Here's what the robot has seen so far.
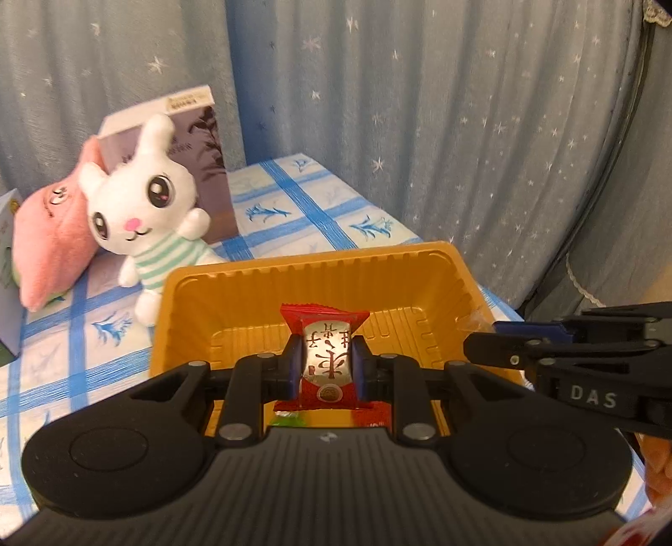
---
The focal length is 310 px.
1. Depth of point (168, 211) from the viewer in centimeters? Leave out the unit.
25.6
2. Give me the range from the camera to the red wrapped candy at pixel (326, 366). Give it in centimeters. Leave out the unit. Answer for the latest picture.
13.3
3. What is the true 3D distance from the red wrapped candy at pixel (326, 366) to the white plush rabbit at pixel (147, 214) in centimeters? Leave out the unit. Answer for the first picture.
21.5
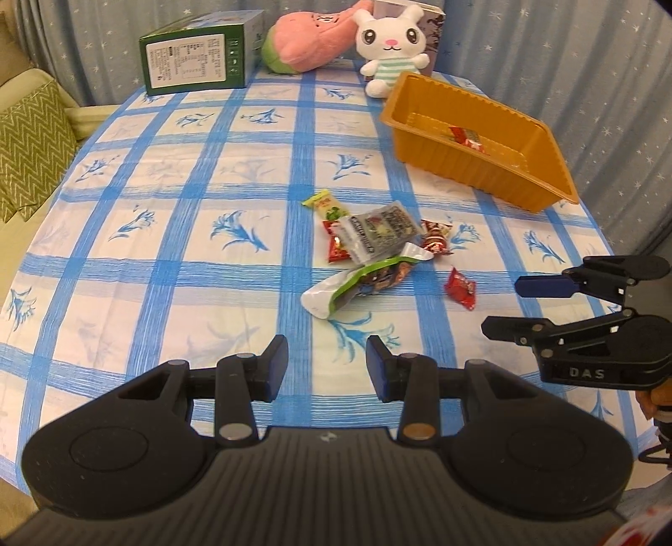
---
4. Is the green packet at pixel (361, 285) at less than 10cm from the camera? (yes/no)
no
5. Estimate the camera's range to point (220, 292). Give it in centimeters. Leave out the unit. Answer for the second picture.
25.3
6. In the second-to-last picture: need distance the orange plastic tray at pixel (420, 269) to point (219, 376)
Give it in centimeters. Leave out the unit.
23.9
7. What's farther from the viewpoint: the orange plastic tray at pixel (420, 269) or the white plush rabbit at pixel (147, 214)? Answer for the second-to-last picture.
orange plastic tray
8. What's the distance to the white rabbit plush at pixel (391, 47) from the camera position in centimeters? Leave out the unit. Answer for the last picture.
42.6
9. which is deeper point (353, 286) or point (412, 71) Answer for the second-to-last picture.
point (412, 71)
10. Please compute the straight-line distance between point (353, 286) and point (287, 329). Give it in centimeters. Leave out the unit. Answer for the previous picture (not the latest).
7.5
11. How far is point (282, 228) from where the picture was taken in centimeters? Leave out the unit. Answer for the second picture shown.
30.1
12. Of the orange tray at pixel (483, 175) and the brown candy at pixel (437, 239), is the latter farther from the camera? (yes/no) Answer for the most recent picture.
no
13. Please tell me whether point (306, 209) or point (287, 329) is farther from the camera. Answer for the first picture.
point (306, 209)
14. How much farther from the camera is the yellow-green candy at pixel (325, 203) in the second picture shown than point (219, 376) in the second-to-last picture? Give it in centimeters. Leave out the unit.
21.9
